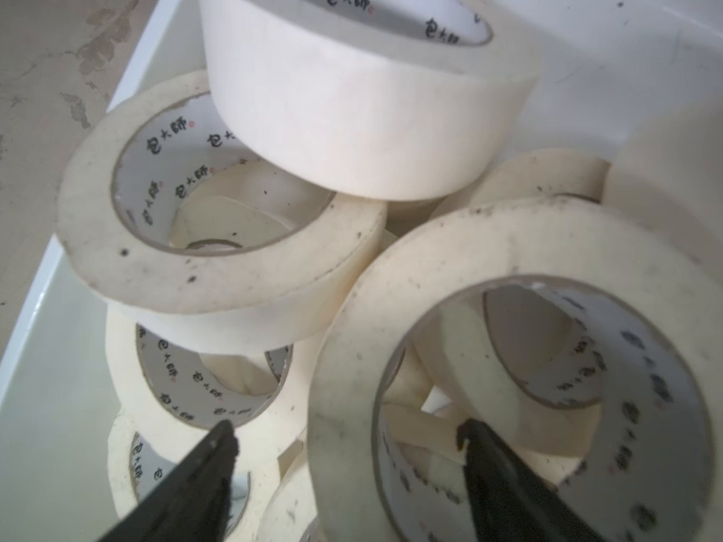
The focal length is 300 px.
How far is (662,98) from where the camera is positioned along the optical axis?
172 mm

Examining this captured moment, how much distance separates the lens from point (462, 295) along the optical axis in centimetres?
8.4

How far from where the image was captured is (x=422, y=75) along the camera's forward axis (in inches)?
2.90

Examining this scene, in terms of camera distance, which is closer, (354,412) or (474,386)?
(354,412)

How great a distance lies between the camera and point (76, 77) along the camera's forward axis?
9.88 inches

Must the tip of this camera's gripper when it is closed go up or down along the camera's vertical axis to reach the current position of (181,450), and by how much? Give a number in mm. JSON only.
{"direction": "down", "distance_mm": 28}

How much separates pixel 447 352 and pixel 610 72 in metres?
0.183

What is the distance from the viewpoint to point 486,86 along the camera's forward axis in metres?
0.080

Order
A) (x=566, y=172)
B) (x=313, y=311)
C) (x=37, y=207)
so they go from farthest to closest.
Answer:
(x=37, y=207)
(x=566, y=172)
(x=313, y=311)

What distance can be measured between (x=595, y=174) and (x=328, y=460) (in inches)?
5.76

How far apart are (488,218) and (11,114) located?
0.414m

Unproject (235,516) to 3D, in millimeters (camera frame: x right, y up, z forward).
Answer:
(-74, -135, 178)

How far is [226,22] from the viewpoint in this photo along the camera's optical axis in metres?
0.077

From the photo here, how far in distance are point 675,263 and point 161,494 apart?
0.131m

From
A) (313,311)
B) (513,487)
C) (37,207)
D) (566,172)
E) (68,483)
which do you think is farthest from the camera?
(37,207)

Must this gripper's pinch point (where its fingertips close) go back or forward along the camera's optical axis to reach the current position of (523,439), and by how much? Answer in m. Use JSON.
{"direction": "forward", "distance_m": 0.026}

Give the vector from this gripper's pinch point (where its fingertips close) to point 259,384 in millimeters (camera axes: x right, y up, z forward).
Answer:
(-56, -11, 78)

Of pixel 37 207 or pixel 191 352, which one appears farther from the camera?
pixel 37 207

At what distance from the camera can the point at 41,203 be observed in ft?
0.837

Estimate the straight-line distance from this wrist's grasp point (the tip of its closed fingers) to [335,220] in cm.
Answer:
6.5

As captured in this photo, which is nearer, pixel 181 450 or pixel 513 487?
pixel 513 487

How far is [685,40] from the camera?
17.0cm

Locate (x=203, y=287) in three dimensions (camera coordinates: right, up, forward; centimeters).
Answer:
(-4.5, -0.4, 8.5)

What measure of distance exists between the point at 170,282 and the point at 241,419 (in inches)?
3.22

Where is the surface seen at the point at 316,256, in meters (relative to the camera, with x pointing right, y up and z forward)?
(-0.014, 0.004, 0.093)

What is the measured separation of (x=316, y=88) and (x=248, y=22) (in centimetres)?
2.2

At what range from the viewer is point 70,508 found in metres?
0.174
